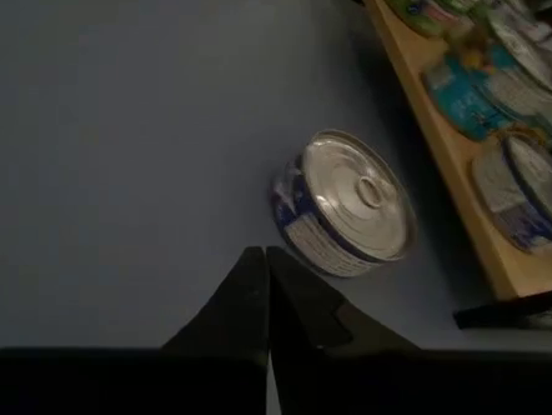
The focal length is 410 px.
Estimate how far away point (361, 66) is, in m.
0.403
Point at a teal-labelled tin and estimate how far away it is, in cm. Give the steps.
Position in the image: (477, 119)
Endpoints: (442, 61), (487, 134)
Apparent size = √((487 - 442)² + (134 - 61)²) = 86 px
Physical size ≈ 6.9 cm
Distance = focal length · physical size / apparent size = 410 · 6.9 / 86 = 32.9 cm
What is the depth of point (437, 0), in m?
0.381
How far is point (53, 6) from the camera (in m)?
0.226
